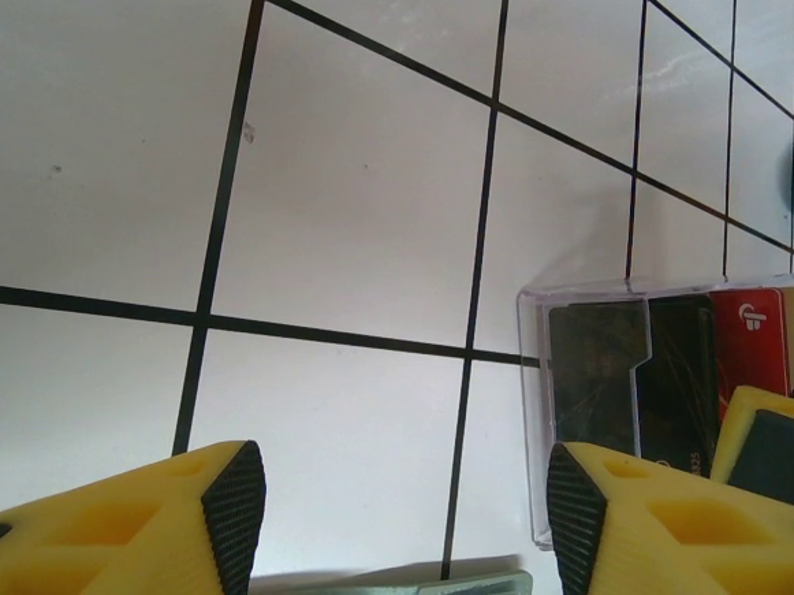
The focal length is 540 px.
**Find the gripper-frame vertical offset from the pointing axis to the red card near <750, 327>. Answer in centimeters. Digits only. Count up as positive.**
-4.2

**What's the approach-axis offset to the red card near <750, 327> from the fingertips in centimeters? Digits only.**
11.1

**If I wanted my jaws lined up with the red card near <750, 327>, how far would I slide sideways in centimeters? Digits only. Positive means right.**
13.7

